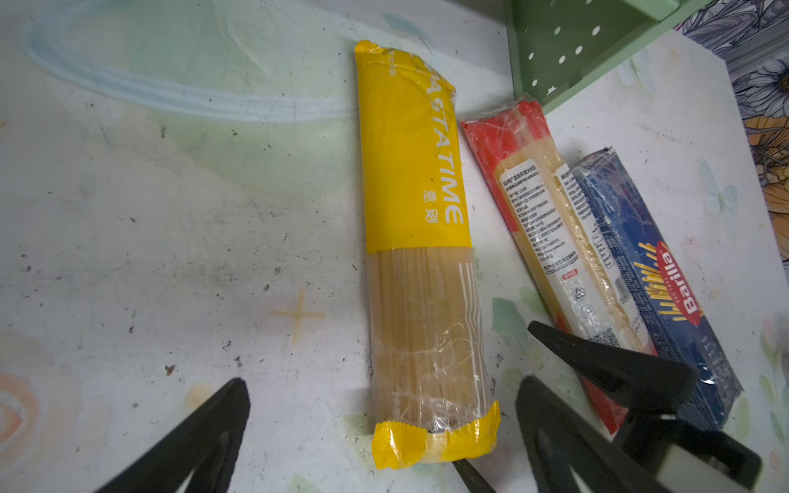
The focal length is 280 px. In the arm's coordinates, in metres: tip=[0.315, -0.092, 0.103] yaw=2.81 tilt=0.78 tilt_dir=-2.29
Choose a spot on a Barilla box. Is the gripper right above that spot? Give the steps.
Barilla box: pixel (678, 325)
Spot straight below the gripper: (331, 356)
Offset right in the image ~ 0.320 m
Offset up in the image ~ 0.012 m
Image right, in the arm's axes = (cos(yaw), sin(yaw)) = (cos(2.81), sin(2.81)) = (-0.946, 0.326)
Image up, in the arm's axes = (-sin(yaw), cos(yaw)) = (-0.326, -0.946)
Move = offset right * image right + offset up * image up = 0.320 * (-0.946, 0.326) + 0.012 * (-0.326, -0.946) = (-0.307, 0.093) m
Target = tip + move = (0.315, -0.092) + (-0.307, 0.093) = (0.008, 0.001) m
Distance to move = sqrt((-0.307)**2 + 0.093**2) = 0.321 m
Lined up (within 0.02 m)? 0.321 >= 0.02, so no
